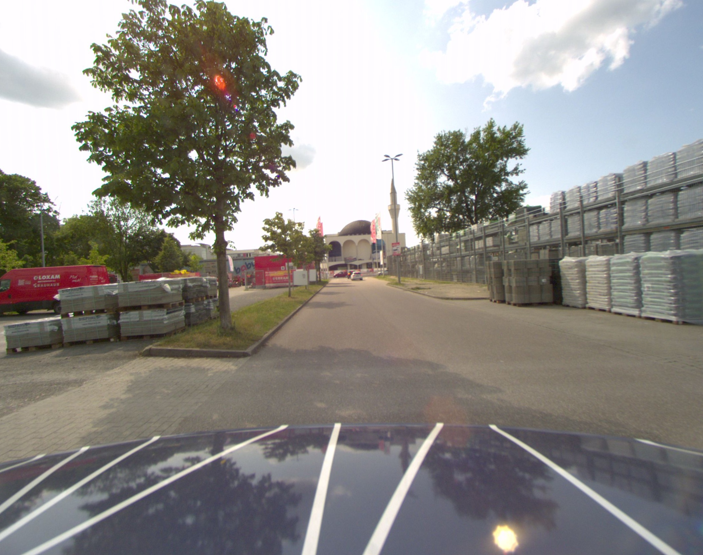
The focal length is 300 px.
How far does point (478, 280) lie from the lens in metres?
22.5

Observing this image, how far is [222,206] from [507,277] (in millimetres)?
9904

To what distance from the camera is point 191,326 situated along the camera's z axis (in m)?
7.69

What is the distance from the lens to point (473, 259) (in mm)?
23201

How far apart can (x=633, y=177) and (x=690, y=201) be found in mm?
2213

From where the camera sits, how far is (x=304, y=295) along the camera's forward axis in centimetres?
1928

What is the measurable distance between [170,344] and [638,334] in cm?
1019

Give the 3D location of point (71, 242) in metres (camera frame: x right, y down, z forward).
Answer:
(-60.12, -7.63, 61.79)

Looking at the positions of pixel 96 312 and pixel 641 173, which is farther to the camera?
pixel 641 173

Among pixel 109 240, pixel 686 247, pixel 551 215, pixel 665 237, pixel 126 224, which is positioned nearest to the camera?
pixel 686 247

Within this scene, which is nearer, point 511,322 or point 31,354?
point 31,354

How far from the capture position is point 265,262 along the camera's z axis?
116 ft

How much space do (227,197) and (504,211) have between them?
41753 mm

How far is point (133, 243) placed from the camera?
60552 millimetres

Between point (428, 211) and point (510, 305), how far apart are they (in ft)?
123

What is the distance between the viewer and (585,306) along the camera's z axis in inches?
383

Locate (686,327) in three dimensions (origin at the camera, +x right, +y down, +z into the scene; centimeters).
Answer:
(736, 110, 701)

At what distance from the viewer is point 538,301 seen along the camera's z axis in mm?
10663

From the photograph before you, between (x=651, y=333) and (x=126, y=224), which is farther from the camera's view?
(x=126, y=224)

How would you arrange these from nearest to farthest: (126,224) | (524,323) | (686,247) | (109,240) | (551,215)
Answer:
1. (524,323)
2. (686,247)
3. (551,215)
4. (109,240)
5. (126,224)

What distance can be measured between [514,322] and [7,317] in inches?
971

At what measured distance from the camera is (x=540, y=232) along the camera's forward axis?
16497mm

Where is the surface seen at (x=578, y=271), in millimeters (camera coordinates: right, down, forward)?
(7050, -192, 9761)
